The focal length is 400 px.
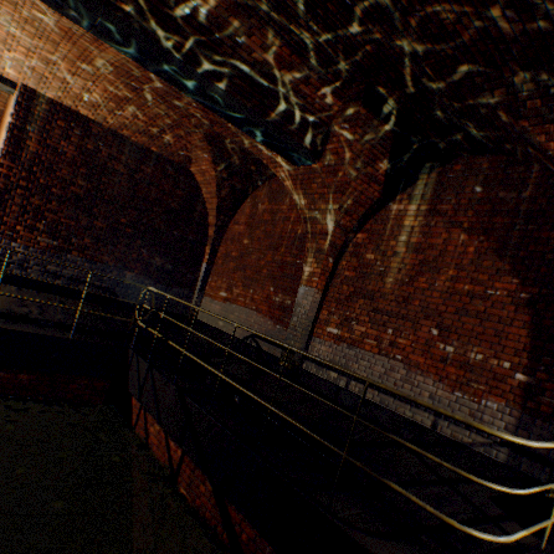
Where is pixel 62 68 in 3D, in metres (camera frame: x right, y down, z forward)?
(-3.86, -3.74, 8.26)

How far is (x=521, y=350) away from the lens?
4.63 metres

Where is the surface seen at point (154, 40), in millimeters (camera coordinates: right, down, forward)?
(-1475, -2896, 5530)

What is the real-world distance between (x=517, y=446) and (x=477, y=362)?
3.75 ft

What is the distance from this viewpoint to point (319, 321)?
7580 mm

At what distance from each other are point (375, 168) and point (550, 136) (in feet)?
9.51

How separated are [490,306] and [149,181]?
8.52 meters

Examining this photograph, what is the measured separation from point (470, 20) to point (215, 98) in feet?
11.7

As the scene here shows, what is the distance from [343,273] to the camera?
7461 mm

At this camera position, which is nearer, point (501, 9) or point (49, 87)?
point (501, 9)

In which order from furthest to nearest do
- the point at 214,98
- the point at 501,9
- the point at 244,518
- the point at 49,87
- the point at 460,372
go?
1. the point at 49,87
2. the point at 214,98
3. the point at 460,372
4. the point at 244,518
5. the point at 501,9

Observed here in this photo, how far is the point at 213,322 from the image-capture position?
1069 cm

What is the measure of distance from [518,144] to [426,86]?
1.38 metres

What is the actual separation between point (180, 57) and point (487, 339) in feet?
18.0

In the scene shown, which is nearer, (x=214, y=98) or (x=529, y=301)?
(x=529, y=301)

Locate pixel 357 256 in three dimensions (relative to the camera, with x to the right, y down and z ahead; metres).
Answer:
(1.52, -0.34, 7.32)

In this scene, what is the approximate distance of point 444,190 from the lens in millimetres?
6268

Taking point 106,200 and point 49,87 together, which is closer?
point 49,87

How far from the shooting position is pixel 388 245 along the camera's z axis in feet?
22.4

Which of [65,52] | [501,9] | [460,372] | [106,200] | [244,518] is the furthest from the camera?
[106,200]

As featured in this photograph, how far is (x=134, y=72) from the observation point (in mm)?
7344

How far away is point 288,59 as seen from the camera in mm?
5303

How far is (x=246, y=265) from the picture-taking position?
10.2 meters
